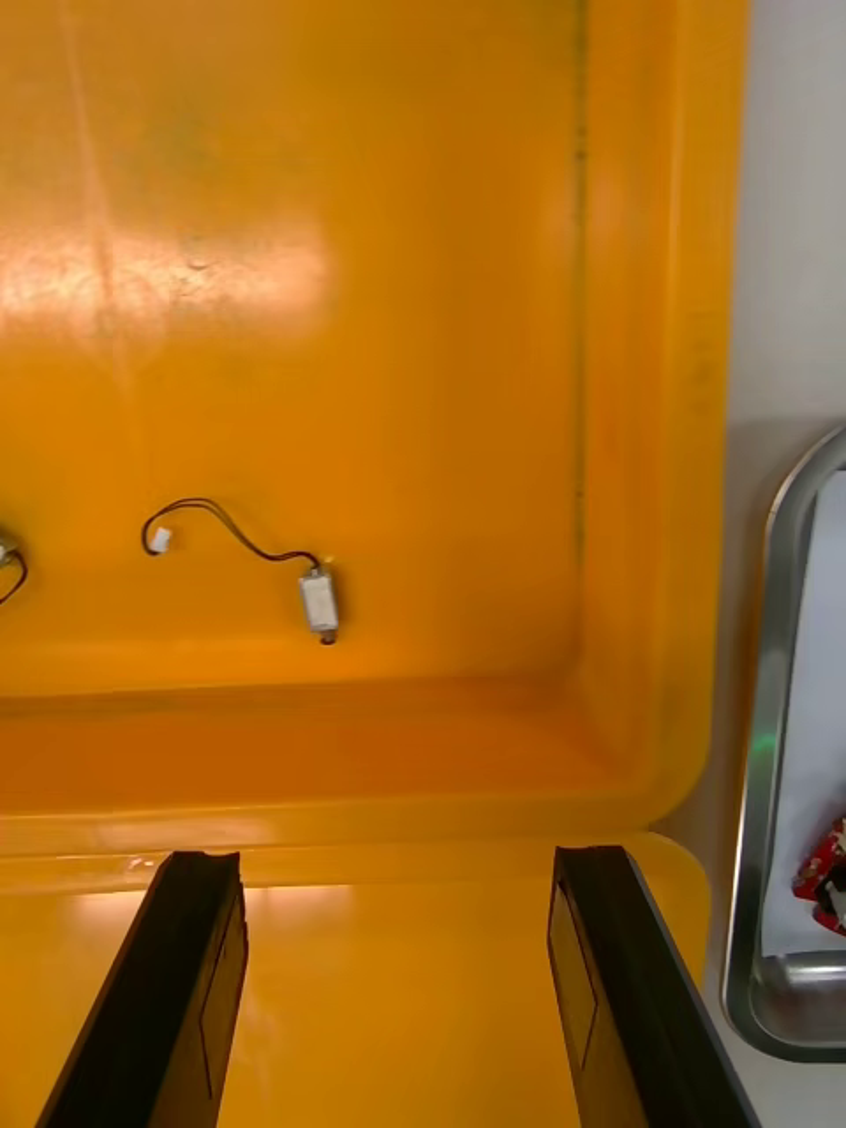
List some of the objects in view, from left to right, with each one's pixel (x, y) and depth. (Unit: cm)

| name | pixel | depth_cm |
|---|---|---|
| small silver motor | [316, 586] | 23.8 |
| yellow plastic bin | [362, 374] | 22.8 |
| silver metal tray | [786, 1007] | 28.1 |

